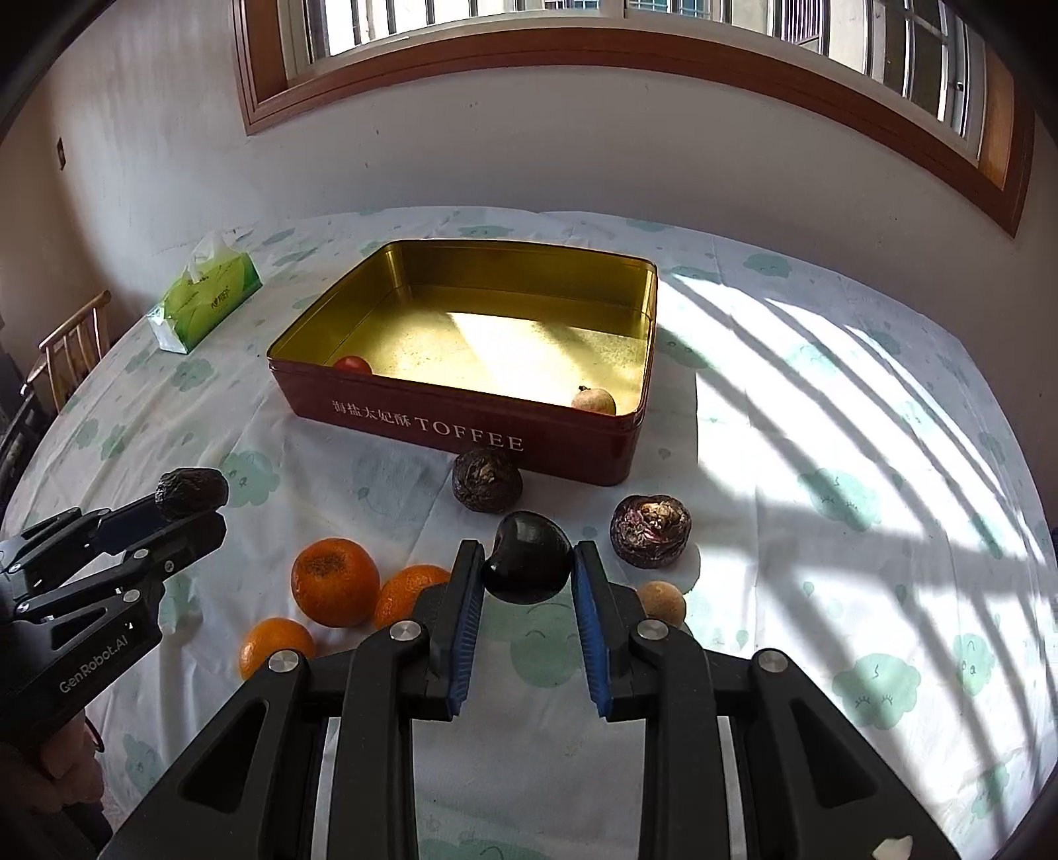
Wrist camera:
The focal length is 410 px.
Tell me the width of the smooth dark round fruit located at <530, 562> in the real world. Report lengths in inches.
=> 0.9 in
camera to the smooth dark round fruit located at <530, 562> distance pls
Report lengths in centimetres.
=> 10.9 cm.
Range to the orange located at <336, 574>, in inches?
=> Estimated at 6.0 in.
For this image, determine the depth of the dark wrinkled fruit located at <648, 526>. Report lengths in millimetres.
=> Close to 172 mm.
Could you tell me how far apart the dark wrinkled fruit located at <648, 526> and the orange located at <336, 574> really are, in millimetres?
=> roughly 136 mm
